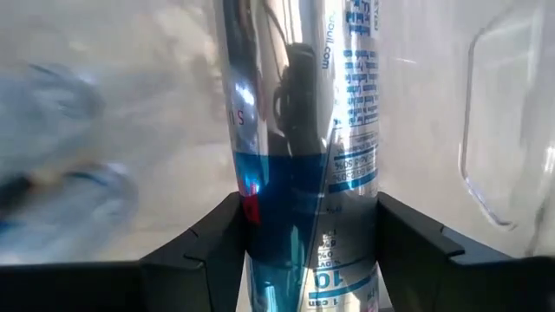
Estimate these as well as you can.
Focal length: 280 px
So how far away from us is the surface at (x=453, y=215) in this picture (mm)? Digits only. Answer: 212
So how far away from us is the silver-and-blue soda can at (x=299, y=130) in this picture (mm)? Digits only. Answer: 74
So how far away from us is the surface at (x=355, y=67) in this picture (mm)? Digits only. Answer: 73
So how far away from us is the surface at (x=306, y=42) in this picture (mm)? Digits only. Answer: 70
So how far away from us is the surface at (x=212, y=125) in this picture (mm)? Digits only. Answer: 185
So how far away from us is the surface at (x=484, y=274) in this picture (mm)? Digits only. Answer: 51
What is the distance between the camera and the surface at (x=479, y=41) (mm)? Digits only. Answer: 168
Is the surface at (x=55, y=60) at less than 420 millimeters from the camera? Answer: yes
